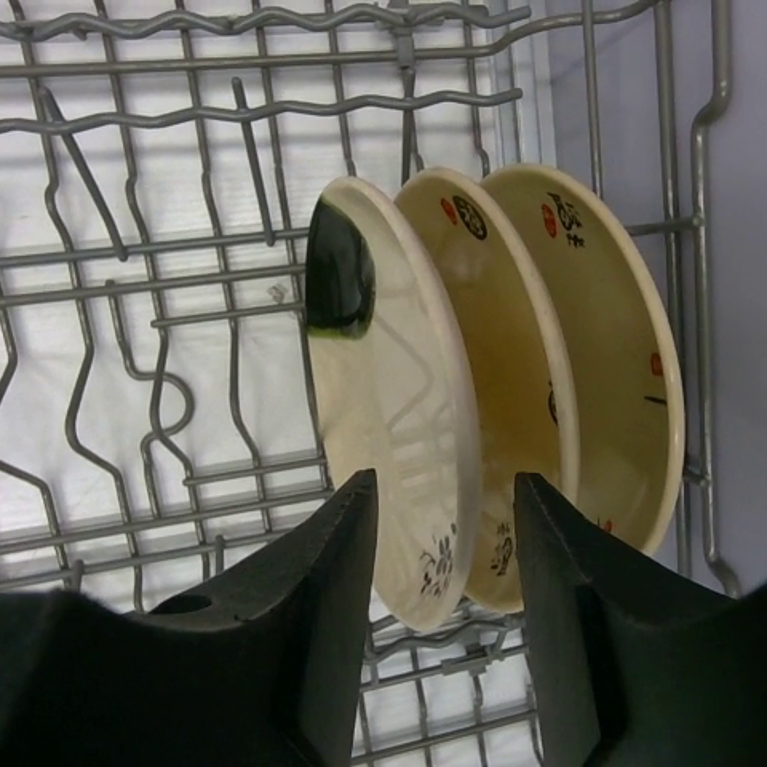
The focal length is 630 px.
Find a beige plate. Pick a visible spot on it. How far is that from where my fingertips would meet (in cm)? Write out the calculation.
Where the fingertips would meet: at (443, 486), depth ≈ 14.9 cm
Beige plate: at (612, 318), depth ≈ 19.1 cm
Forward = object depth - fingertip depth = 19.1 - 14.9 = 4.2 cm
Right of the fingertips ≈ 5.1 cm
Down from the fingertips ≈ -4.4 cm
Total distance = sqrt(forward^2 + right^2 + down^2) = sqrt(4.2^2 + 5.1^2 + (-4.4)^2) = 7.9 cm
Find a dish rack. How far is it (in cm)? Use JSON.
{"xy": [133, 160], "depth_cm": 25.0}
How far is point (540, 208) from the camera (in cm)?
20.9
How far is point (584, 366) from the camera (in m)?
0.206
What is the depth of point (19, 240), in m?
0.247
